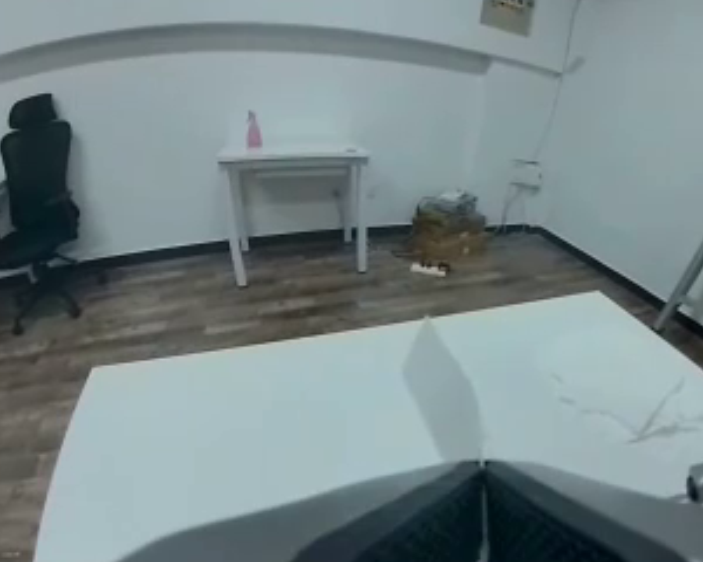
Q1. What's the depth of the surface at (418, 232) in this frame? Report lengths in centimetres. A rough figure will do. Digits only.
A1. 221

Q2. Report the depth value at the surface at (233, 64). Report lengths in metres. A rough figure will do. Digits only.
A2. 1.81

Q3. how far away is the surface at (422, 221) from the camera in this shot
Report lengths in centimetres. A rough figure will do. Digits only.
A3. 218

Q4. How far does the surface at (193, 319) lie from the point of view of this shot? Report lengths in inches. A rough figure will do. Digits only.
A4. 67

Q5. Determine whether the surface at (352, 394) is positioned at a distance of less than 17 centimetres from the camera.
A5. Nope.

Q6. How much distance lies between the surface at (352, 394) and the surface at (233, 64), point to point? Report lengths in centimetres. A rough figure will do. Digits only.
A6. 200

